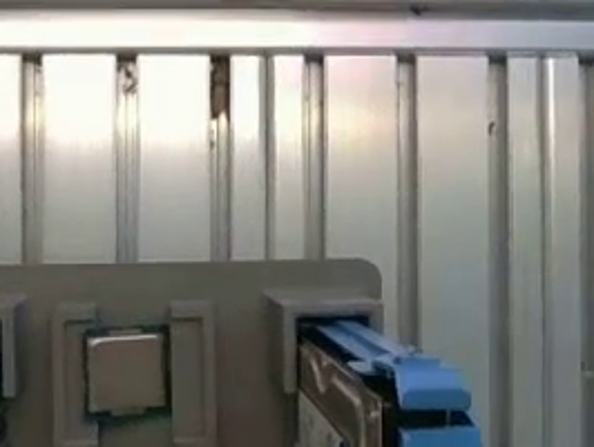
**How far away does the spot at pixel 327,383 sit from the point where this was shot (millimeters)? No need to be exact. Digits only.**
288

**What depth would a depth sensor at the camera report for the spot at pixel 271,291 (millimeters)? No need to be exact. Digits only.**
366

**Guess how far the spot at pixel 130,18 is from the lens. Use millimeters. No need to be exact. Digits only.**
369

